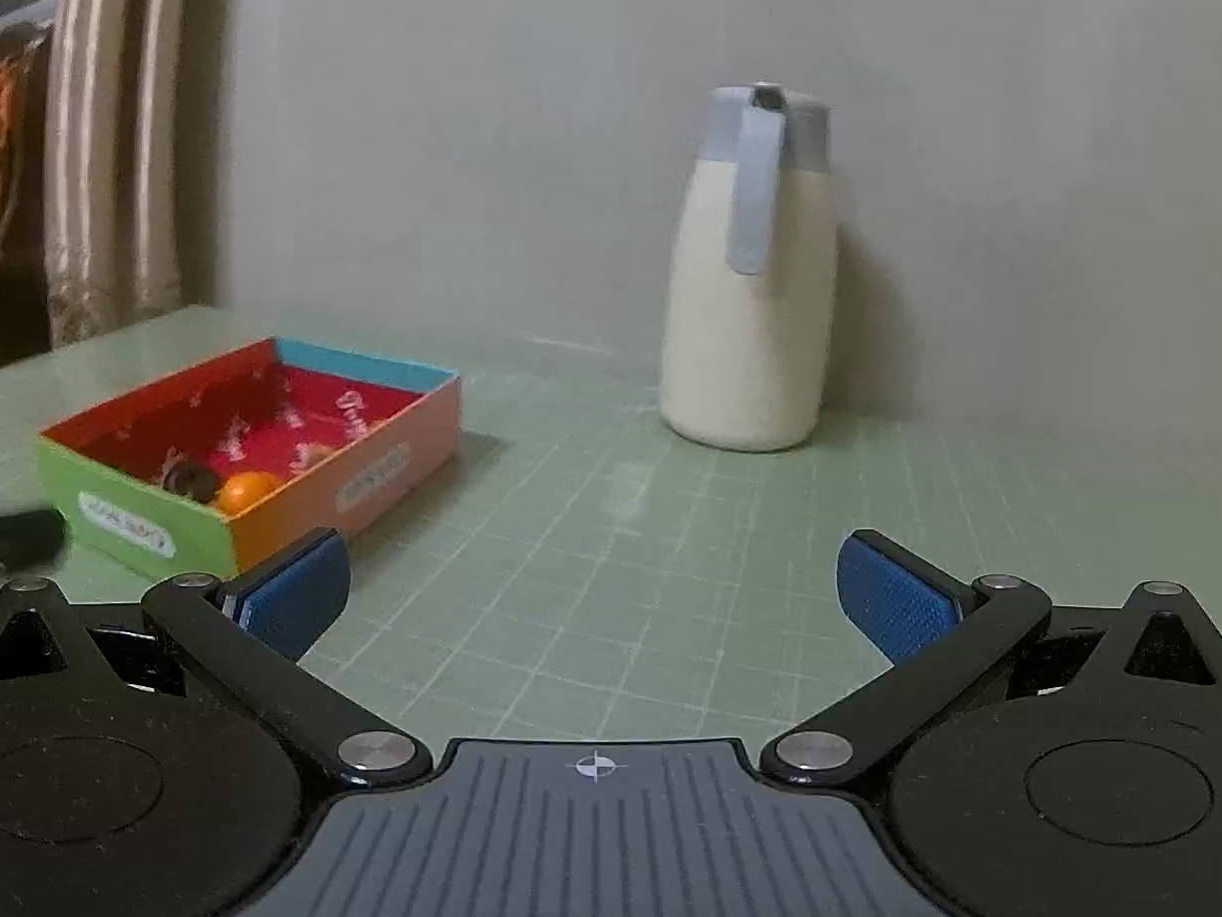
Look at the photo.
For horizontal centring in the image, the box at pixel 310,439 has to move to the right.
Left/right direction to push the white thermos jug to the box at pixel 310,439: left.
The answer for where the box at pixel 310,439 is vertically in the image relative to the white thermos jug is down.
